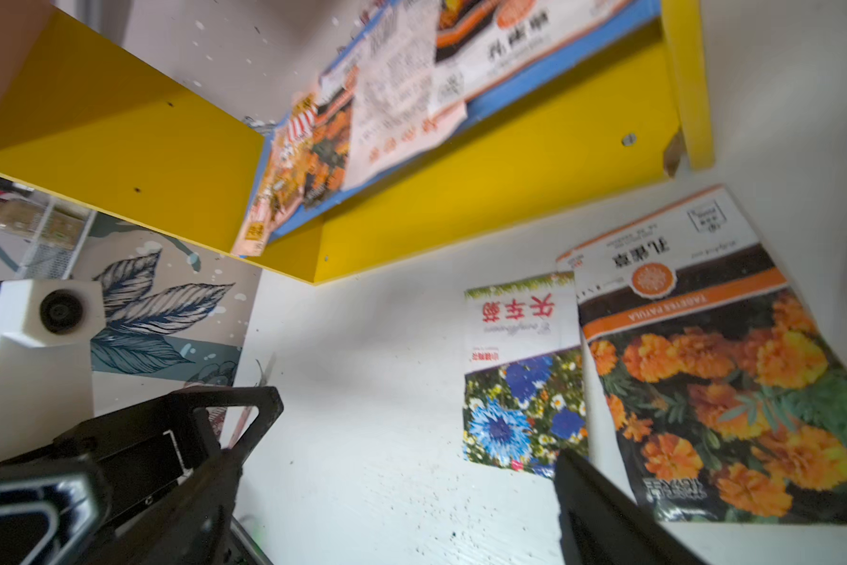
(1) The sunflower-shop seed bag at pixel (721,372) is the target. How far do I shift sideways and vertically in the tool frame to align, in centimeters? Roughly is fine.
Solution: 19cm right / 4cm down
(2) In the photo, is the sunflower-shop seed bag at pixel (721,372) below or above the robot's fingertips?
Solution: above
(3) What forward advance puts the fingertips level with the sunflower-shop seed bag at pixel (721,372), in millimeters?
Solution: roughly 84mm
